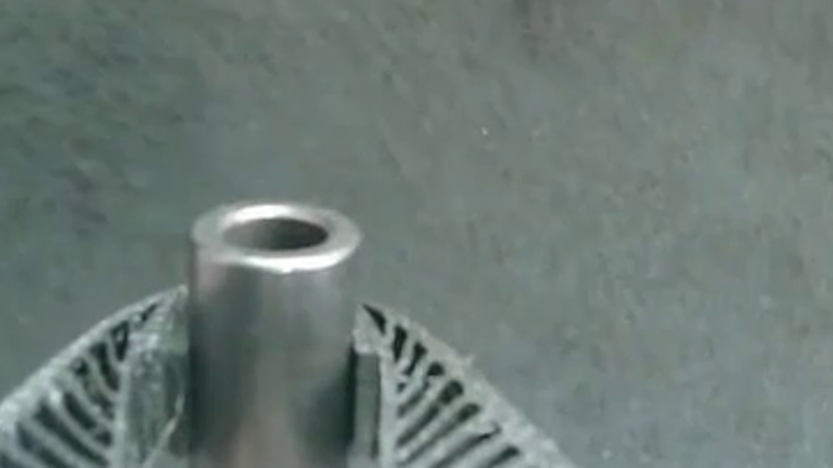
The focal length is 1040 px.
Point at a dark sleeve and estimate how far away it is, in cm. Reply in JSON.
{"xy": [271, 416], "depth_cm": 11.8}
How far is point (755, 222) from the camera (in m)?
0.223
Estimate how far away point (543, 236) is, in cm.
22.1
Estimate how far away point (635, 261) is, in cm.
22.0
